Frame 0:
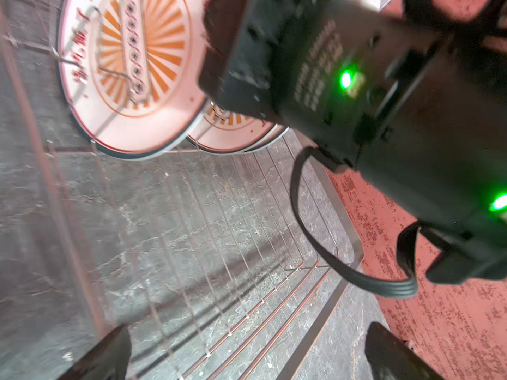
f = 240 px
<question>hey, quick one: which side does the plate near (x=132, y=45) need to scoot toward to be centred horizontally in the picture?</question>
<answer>right</answer>
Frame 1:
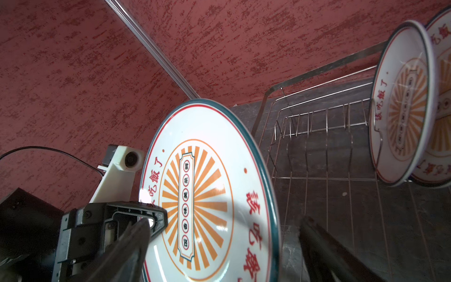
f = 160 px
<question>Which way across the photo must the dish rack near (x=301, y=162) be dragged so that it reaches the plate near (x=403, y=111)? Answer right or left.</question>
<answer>right</answer>
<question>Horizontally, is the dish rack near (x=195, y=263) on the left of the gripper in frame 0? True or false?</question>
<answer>True.</answer>
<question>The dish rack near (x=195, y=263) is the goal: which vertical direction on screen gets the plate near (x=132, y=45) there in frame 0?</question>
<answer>down</answer>
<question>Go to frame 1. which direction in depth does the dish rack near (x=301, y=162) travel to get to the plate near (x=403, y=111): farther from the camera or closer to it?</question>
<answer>closer</answer>
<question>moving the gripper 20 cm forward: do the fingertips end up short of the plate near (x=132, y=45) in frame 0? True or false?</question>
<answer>False.</answer>
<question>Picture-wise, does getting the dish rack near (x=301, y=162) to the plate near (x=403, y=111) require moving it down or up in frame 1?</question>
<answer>up</answer>
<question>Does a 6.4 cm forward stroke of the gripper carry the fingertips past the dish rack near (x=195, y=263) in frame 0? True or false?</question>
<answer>False.</answer>
